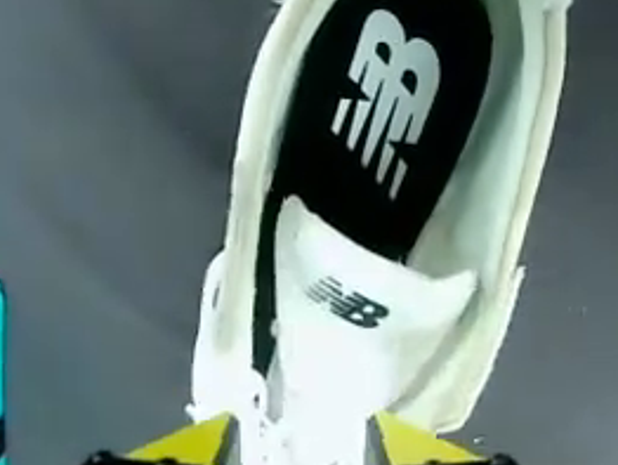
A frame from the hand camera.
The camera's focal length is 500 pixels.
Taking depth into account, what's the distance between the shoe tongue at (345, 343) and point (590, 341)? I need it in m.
~0.162 m
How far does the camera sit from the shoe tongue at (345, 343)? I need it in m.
~0.123 m
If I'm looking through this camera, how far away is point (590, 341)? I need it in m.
~0.215 m
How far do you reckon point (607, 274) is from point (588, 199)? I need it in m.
~0.039 m
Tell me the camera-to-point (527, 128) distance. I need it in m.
~0.115 m
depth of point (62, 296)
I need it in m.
~0.265 m
